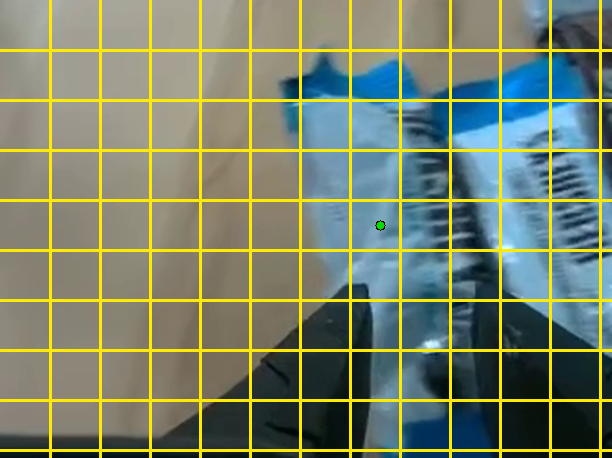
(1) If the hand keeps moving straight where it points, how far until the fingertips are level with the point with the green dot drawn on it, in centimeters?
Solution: 2.0 centimeters
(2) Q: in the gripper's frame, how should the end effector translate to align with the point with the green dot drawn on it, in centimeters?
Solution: 0.9 centimeters left, then 1.0 centimeters up
